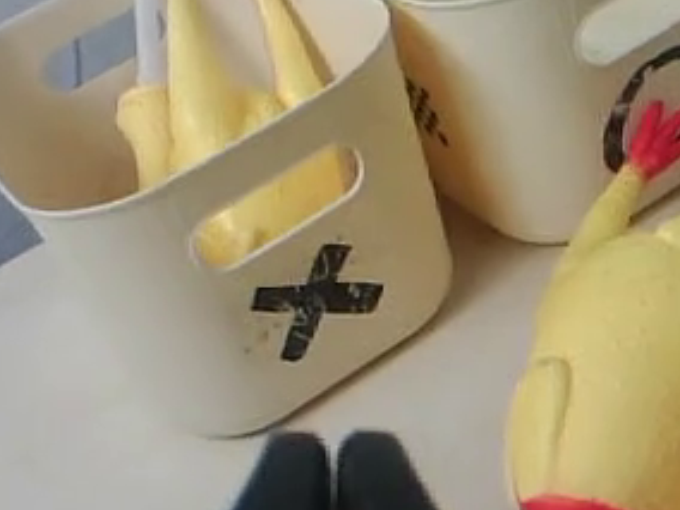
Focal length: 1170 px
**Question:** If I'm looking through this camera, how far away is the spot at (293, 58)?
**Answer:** 23.0 inches

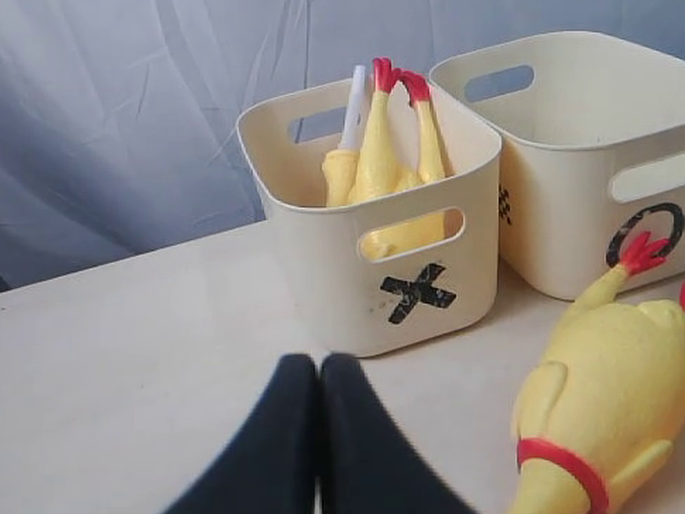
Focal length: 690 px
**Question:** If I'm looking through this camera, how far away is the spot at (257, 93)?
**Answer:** 32.9 inches

